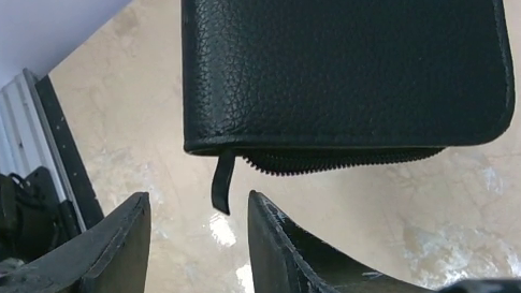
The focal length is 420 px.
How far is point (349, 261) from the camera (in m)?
0.086
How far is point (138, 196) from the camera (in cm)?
13.8
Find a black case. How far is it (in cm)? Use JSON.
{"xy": [346, 44], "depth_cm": 13.1}
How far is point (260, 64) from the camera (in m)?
0.129
